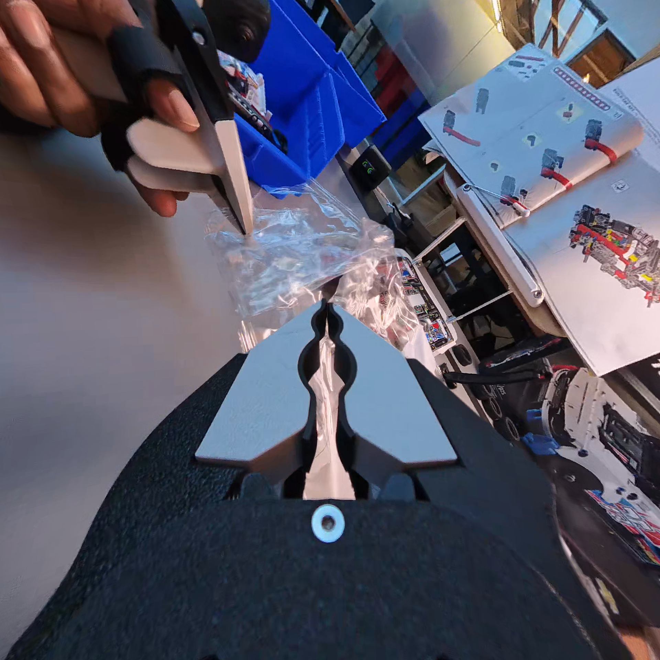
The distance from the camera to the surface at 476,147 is 43 cm.
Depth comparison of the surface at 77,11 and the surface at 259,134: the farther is the surface at 259,134.
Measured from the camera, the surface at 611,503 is 42 cm away.
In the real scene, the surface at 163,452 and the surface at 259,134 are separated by 31 cm, point to point.
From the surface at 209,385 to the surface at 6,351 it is 12 cm.
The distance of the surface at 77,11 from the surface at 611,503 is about 74 cm.
